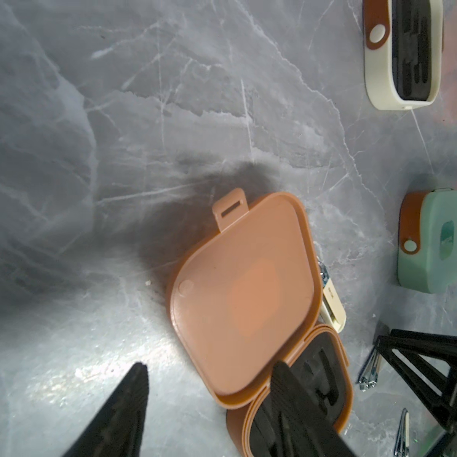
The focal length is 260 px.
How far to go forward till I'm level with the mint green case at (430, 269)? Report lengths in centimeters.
16.4 cm.
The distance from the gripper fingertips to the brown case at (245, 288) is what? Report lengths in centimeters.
6.3 cm.
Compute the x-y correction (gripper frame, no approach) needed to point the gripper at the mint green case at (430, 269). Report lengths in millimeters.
234 mm to the right, 71 mm down.
